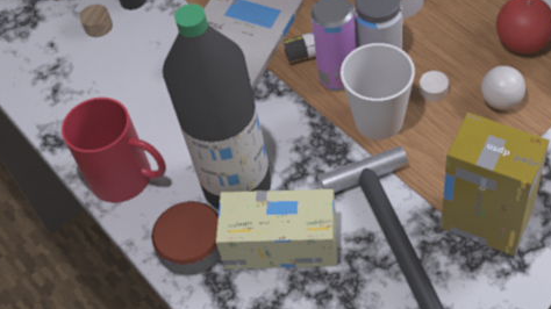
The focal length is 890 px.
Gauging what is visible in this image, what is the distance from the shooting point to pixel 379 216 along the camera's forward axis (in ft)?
3.473

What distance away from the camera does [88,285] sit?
203.0 cm

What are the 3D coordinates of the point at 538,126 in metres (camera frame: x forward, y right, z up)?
(1.129, 0.340, 0.037)

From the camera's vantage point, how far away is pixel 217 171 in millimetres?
1033

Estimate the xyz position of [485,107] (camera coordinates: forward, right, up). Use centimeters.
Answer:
(115.5, 27.6, 6.2)

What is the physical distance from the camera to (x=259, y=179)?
107.9 centimetres

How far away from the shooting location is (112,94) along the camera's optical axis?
1.239m

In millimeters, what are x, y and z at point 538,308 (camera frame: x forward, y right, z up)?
(994, 298, -175)

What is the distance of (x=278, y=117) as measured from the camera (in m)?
1.185

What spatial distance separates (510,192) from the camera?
92.9 centimetres

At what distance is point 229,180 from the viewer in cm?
104.9

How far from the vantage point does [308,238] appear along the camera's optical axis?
3.286 ft
